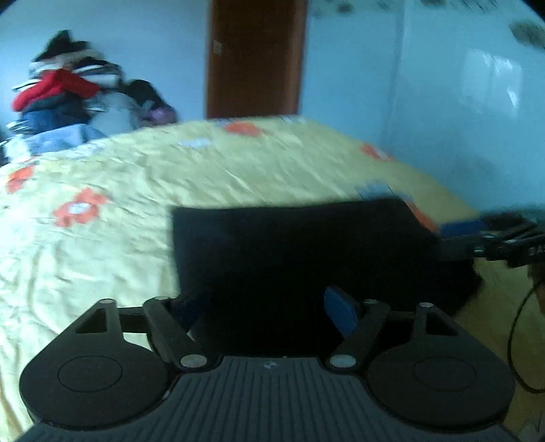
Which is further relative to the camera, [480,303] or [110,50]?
[110,50]

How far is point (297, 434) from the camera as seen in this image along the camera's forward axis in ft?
0.121

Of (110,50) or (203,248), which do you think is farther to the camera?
(110,50)

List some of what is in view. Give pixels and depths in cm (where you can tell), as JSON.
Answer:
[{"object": "folded black fabric pants", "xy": [307, 245]}, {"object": "yellow flowered bedspread", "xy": [136, 190], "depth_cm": 30.6}, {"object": "brown wooden door", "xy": [254, 58], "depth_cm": 197.8}]

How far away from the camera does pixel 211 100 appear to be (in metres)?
2.079

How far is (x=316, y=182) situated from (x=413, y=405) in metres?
0.344

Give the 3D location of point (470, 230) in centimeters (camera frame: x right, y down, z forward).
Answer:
(20.5, 0.2, 19.8)

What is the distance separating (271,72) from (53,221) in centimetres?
244.8

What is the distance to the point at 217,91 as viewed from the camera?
2050 millimetres

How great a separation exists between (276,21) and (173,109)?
1296 mm

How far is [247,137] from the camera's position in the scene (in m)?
0.515

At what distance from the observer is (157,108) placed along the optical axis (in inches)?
69.21

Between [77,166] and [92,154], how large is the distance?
68 millimetres

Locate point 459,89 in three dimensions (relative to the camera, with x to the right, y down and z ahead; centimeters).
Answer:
(55.5, -40.9, 49.7)

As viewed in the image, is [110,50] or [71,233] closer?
[71,233]

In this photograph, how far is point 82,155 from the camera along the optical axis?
0.425 metres

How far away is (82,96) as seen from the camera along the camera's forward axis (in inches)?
47.59

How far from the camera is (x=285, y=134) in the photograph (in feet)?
1.769
